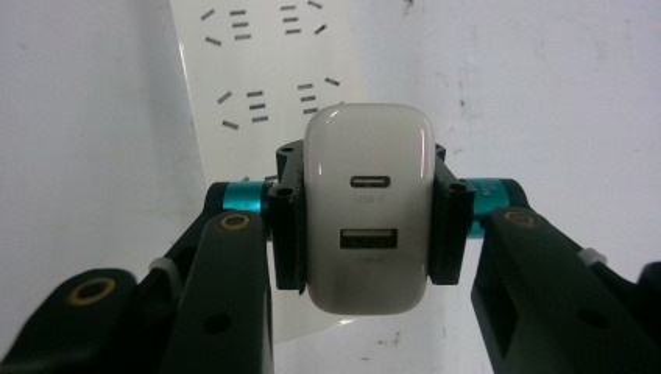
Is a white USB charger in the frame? Yep.
